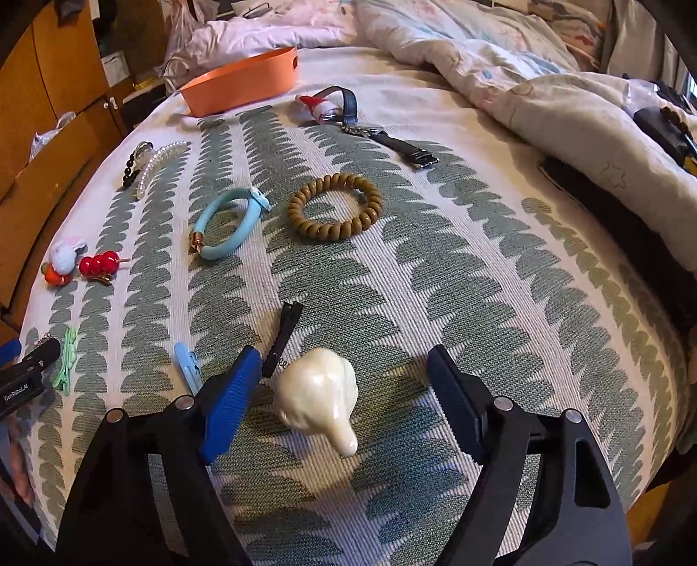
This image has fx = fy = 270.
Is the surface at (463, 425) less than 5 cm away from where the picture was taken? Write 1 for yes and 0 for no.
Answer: 0
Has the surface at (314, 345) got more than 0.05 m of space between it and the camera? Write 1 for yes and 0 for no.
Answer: 1
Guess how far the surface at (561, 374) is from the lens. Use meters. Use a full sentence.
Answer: Along the camera's viewing axis, the surface at (561, 374) is 0.104 m out.
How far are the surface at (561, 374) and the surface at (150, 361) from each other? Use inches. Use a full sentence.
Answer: The surface at (561, 374) and the surface at (150, 361) sit about 9.4 in from each other.
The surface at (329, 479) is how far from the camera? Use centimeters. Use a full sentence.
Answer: The distance from the camera to the surface at (329, 479) is 9.2 cm.
